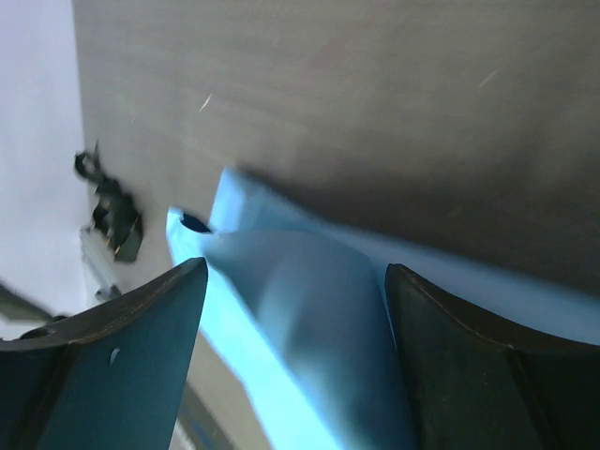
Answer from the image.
- depth at pixel x=458, y=303: 97 millimetres.
- relative depth pixel x=48, y=25 wrt pixel x=190, y=384: 120 millimetres.
- sensor-to-pixel x=117, y=360 distance: 77 millimetres.
